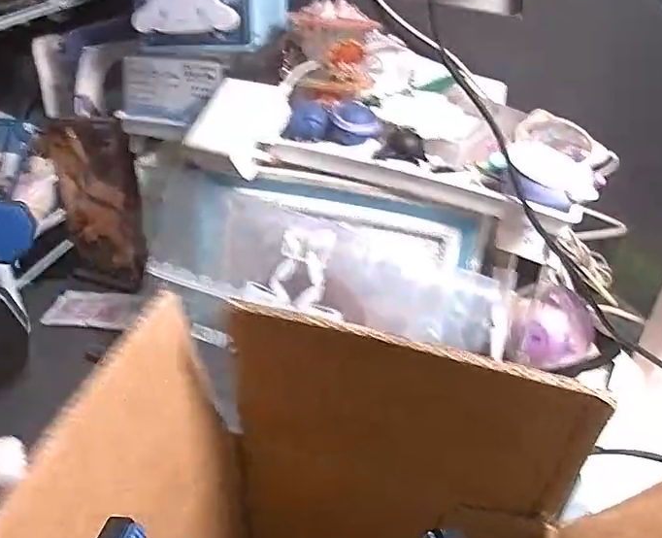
Camera-to-open cardboard box at (375, 420) range in centimetres?
Answer: 20.5 centimetres.
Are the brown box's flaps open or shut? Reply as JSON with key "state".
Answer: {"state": "open"}
Looking at this photo, is point (437, 290) or point (271, 403) farther from where the picture was taken?
Answer: Point (437, 290).
Which has the larger depth value, point (198, 515) or point (311, 248)?
Answer: Point (311, 248).
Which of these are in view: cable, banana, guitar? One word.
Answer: Cable
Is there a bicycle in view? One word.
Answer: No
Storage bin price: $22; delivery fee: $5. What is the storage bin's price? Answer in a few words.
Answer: 22 dollars
Could you check which is nearer to the camera, point (286, 355) or point (548, 31)?
Answer: Point (286, 355).
